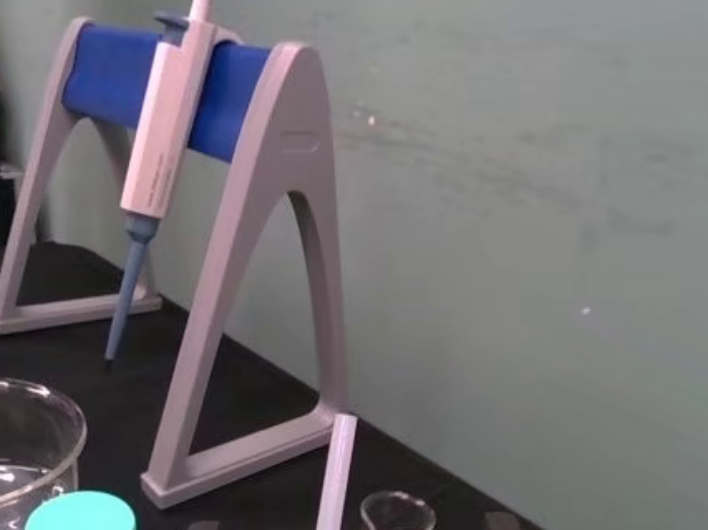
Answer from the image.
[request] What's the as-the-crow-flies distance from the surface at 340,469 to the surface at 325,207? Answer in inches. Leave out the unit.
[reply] 9.3
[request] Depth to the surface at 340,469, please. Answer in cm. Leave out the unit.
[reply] 19.2
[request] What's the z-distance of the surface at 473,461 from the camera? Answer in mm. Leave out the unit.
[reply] 783
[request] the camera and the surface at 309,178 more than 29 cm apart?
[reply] Yes
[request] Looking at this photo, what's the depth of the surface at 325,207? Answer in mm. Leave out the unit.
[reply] 408
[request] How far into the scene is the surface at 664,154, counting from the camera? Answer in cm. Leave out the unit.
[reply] 59.5
